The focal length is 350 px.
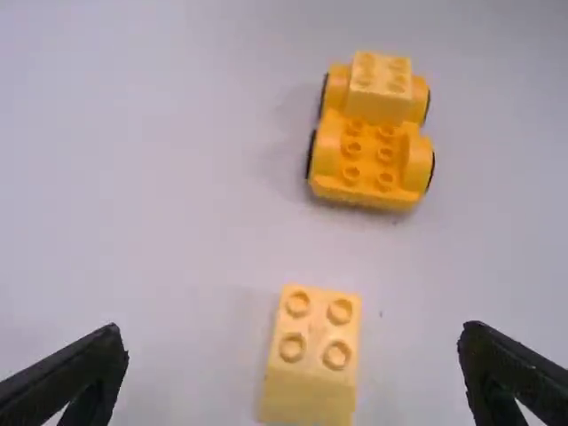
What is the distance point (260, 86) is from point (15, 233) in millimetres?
160

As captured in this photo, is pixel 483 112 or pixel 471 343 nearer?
pixel 471 343

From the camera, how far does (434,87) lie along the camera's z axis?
0.778ft

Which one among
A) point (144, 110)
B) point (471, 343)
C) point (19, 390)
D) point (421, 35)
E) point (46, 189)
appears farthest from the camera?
point (421, 35)

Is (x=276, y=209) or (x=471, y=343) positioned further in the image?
(x=276, y=209)

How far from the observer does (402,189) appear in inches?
6.45

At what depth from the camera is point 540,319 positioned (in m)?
0.155

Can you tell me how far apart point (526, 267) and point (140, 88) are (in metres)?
0.246

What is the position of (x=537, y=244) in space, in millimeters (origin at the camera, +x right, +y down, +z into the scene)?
(126, 14, 176)

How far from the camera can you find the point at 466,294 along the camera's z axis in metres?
0.160

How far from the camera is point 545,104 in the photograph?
233 millimetres

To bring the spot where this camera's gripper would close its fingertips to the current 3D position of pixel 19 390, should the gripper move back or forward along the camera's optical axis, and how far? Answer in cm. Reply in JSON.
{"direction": "back", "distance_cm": 3.4}

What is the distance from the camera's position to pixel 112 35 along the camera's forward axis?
0.253 m

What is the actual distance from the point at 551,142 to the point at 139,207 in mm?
247

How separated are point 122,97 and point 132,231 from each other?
101mm

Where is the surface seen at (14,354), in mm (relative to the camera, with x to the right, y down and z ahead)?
(-111, 56, 138)

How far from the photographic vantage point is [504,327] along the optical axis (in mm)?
153

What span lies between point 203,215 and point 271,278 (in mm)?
48

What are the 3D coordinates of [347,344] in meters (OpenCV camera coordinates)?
(0.019, 0.045, 0.121)

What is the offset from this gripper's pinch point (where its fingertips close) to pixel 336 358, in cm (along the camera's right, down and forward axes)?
(1.5, 1.5, 2.5)

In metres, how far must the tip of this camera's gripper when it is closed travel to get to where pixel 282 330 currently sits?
0.030

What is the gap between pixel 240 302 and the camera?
0.154 meters

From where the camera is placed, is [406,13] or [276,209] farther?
[406,13]

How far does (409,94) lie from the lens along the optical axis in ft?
0.564

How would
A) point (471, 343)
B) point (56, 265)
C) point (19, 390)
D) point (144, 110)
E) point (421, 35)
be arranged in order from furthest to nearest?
point (421, 35) → point (144, 110) → point (56, 265) → point (471, 343) → point (19, 390)

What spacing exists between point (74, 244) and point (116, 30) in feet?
0.587

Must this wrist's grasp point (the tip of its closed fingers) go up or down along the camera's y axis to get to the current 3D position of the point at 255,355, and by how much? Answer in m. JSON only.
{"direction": "down", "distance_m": 0.023}
